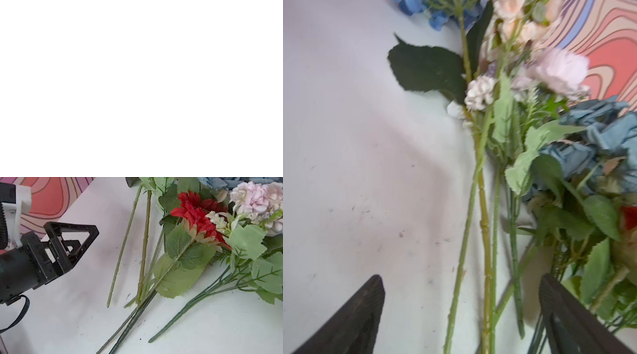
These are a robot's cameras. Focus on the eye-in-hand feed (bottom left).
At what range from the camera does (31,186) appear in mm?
607

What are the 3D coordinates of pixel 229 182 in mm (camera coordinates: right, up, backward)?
(116, 103, -289)

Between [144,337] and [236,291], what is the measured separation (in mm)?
158

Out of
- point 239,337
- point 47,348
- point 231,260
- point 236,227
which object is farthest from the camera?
point 47,348

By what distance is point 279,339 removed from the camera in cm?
29.7

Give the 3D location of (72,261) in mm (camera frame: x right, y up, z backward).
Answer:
(-93, 7, -318)

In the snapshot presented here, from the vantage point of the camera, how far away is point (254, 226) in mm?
230

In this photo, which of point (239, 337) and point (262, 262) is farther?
point (239, 337)

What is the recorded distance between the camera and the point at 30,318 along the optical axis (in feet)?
1.657

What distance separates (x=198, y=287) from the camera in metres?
0.373

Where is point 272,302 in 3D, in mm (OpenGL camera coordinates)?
(150, -38, -260)

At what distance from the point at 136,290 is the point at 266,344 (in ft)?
0.707

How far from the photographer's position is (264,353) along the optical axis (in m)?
0.299

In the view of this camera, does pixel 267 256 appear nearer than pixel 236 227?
No

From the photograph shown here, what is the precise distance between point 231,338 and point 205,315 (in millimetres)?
45

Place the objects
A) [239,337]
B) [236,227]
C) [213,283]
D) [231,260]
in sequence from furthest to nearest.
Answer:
[213,283] > [239,337] > [231,260] > [236,227]

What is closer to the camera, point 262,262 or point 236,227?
point 236,227

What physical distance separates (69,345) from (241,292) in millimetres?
308

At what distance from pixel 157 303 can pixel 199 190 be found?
18.5 centimetres

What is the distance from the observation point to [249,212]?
0.234 metres

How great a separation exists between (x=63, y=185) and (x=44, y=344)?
410mm

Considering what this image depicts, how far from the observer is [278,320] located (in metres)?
0.305

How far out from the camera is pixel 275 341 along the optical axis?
0.298 metres
